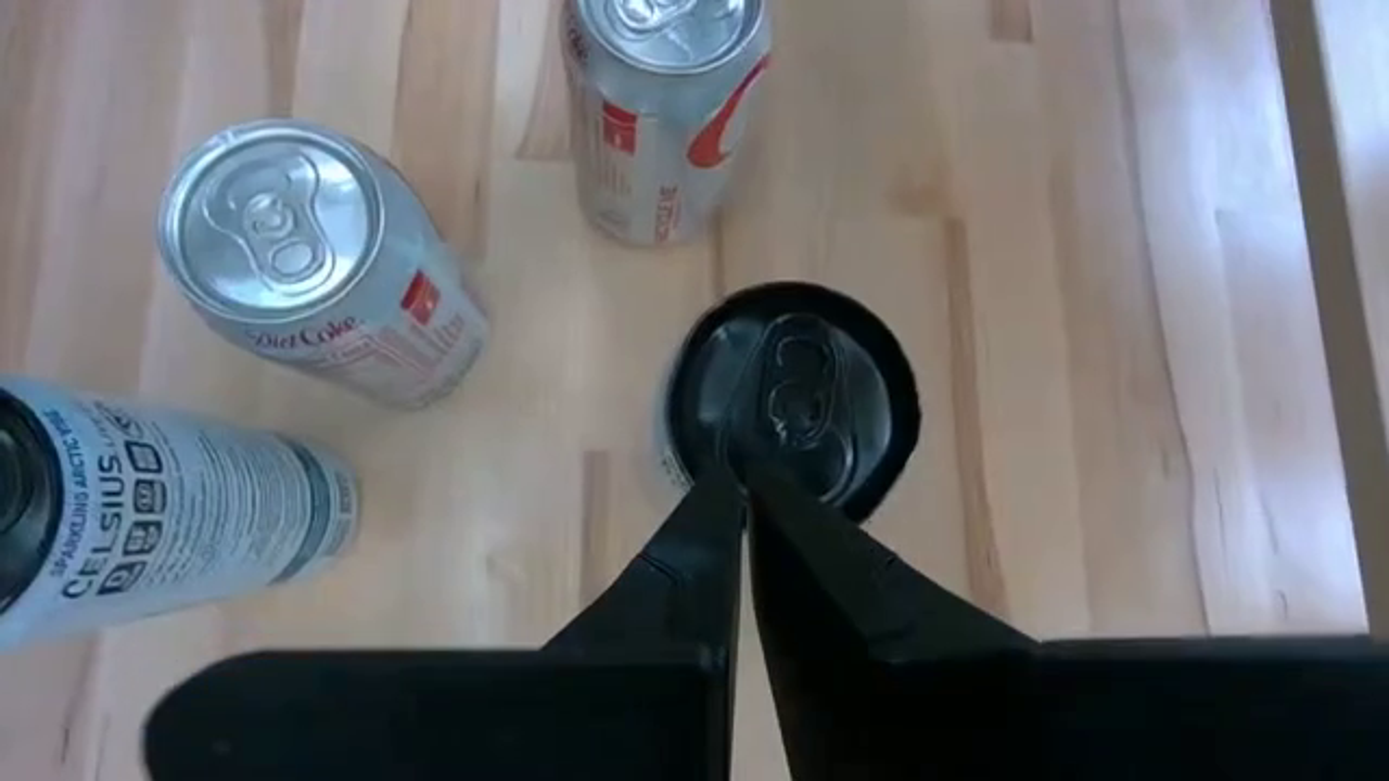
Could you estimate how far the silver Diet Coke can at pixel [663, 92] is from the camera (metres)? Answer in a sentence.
Looking through the camera, the silver Diet Coke can at pixel [663, 92] is about 0.201 m away.
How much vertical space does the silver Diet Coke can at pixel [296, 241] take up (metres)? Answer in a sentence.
The silver Diet Coke can at pixel [296, 241] rises 0.122 m from the work surface.
